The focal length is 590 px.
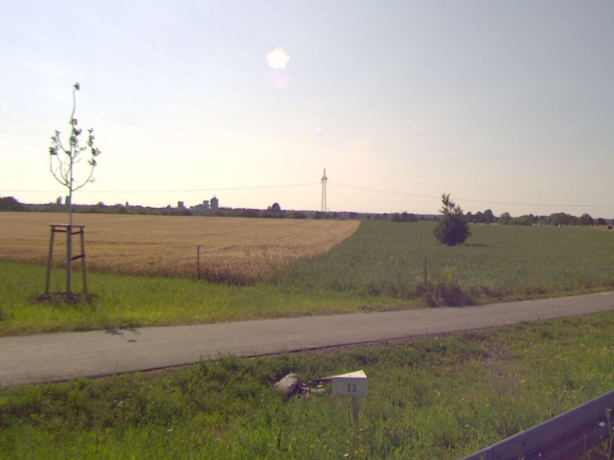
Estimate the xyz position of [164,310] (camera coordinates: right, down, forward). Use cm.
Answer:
(-291, 161, 1280)

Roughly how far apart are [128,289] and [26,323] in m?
5.81

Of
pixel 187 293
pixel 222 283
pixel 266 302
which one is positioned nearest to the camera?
pixel 266 302

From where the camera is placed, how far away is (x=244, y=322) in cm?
1172

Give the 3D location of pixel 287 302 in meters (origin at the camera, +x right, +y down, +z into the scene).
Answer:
(-0.44, 1.70, 14.57)

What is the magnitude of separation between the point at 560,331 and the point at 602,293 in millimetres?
11842

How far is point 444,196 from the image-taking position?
7525cm

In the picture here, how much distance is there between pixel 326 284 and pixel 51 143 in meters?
8.47

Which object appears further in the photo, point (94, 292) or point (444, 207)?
point (444, 207)

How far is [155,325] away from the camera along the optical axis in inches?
439

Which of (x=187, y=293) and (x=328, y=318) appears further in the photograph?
(x=187, y=293)

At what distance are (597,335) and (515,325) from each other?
1741mm

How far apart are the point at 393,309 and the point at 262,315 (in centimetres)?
360

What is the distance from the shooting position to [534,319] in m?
13.0

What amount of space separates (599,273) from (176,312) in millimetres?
21501

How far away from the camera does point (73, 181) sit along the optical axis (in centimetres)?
1543

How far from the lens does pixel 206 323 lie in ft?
37.5

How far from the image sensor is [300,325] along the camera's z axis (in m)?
11.4

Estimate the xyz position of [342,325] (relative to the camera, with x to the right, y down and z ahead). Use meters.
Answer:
(0.72, 1.79, 11.55)

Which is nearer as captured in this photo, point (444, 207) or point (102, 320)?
point (102, 320)

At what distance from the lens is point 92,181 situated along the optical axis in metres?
15.4

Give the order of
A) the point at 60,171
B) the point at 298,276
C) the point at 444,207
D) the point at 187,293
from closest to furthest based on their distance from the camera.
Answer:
the point at 60,171 → the point at 187,293 → the point at 298,276 → the point at 444,207

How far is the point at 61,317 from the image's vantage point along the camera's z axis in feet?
38.7
